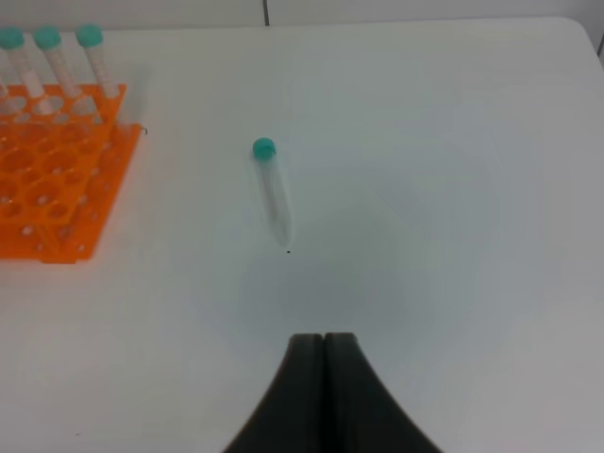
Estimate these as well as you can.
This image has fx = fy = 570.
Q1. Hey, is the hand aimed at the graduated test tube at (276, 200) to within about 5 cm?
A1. No.

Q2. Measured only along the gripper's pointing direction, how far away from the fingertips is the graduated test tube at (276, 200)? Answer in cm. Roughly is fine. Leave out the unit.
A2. 37

